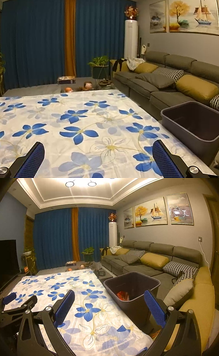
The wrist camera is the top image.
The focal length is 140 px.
Estimate the distance that separates point <118, 25> and the bin at pixel <196, 124>.
Answer:
344 centimeters.
Distance of point <19, 55> from camera < 600 centimeters? Reply YES or NO.
Answer:
YES.
For point <118, 25> and the bin at pixel <196, 124>, which is farther from the camera?
Answer:
Point <118, 25>.
Give an estimate of the distance between point <139, 11> and point <189, 70>.
Answer:
236 centimeters.
How far from the camera would you say point <189, 70> is?
Answer:
187 centimeters.
If I'm looking through this camera, how far away is point <78, 7>?
Answer:
287 centimeters.
how far away is point <139, 8> from point <78, 7>
Answer:
164 centimeters.
